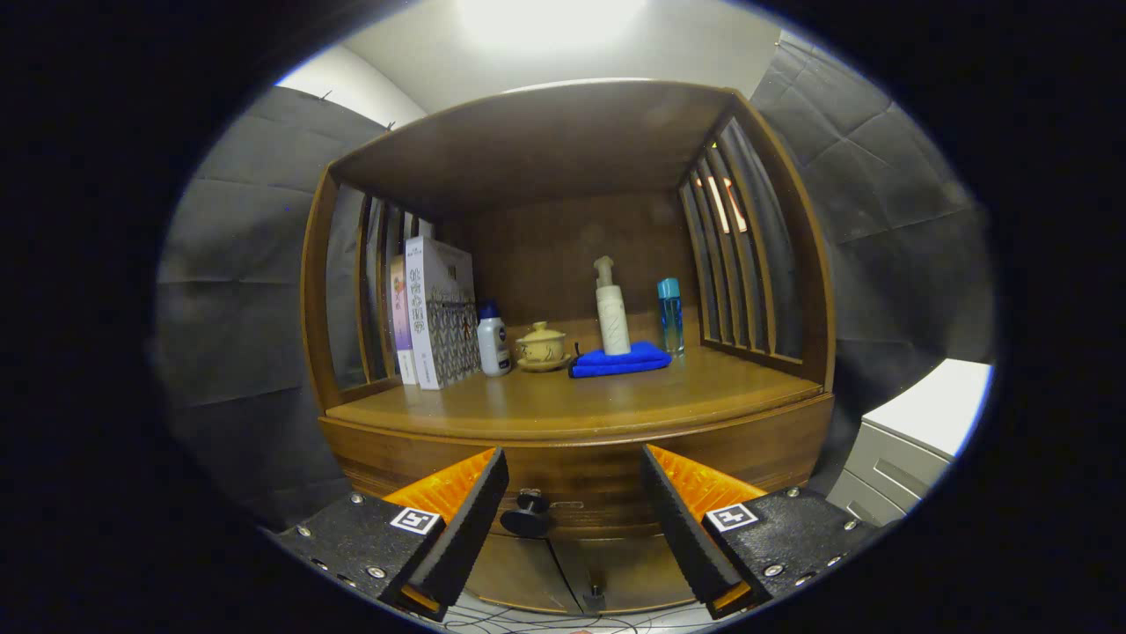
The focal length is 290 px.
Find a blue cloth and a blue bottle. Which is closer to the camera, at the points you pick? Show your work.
Blue cloth: pixel (600, 364), depth ~ 39.2 cm
Blue bottle: pixel (666, 287), depth ~ 44.4 cm
Compare the depths: 39.2 < 44.4
Closer to the camera: blue cloth
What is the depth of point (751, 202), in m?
0.268
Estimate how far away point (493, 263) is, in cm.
57.3
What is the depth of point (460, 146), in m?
0.295
